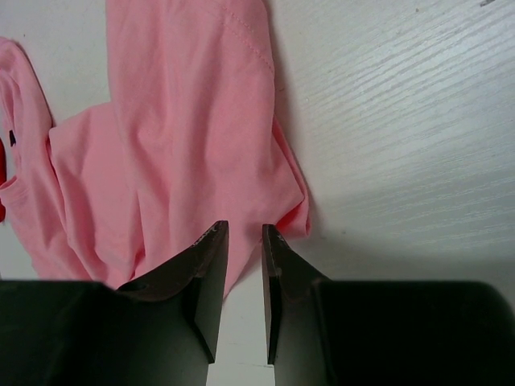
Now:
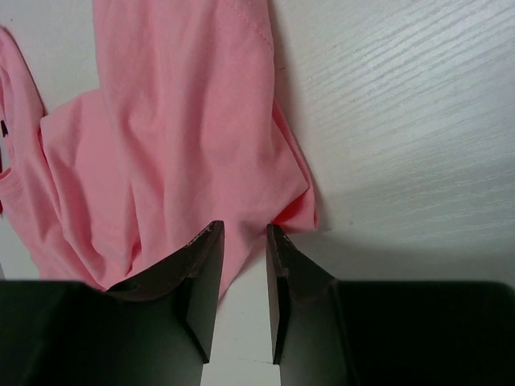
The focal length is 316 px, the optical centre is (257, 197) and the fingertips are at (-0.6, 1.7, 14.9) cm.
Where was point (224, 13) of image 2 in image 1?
[230, 39]
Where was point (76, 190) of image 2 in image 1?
[82, 198]
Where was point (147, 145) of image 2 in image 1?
[154, 157]
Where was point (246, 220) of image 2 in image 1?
[246, 228]
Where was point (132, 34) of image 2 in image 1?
[143, 54]
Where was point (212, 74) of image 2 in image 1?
[217, 94]
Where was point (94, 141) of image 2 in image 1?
[101, 152]
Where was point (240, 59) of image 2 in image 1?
[243, 80]
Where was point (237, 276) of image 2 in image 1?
[237, 282]
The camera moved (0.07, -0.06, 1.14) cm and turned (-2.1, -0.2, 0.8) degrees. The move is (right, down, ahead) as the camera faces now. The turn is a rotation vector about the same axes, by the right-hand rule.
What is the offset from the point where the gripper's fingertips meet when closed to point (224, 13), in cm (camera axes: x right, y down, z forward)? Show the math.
Same point in image 1: (230, 39)
Lens distortion: small
Without the rotation = (230, 39) rotated by (2.1, 0.2, -0.8) degrees = (228, 25)
Shift in y = 25 - 13 = 12 px
Pixels from centre = 25 - 197 = -172 px
Depth = (focal length * move down - pixels from centre * move ahead) / shift = (316 * (-0.06) - (-172) * 1.14) / 12 = (-18.96 - (-196.08)) / 12 = 177.12 / 12 = 14.8 cm
Right of the camera = (x - centre x) * depth / focal length = (224 - 257) * 14.8 / 316 = -1.5 cm
Down from the camera = (y - centre y) * depth / focal length = (13 - 197) * 14.8 / 316 = -8.6 cm
From the fingertips = (right, down, depth) - fingertips = (-1.5, -8.6, 14.8) - (-0.6, 1.7, 14.9) = (-0.9, -10.3, -0.1) cm
If I closed now, would that point be between the fingertips? no
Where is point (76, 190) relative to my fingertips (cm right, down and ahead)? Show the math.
Same point in image 1: (82, 198)
Lens distortion: small
Without the rotation = (82, 198) rotated by (2.1, 0.2, -0.8) degrees = (83, 189)
Shift in x = 83 - 76 = 7 px, too small to triangulate
Depth by eye ~ 29.4 cm
Right of the camera ~ -17.0 cm
Down from the camera ~ -0.7 cm
From the fingertips = (right, down, depth) - fingertips = (-17.0, -0.7, 29.4) - (-0.6, 1.7, 14.9) = (-16.4, -2.4, 14.5) cm
If I closed now, would that point be between the fingertips? no
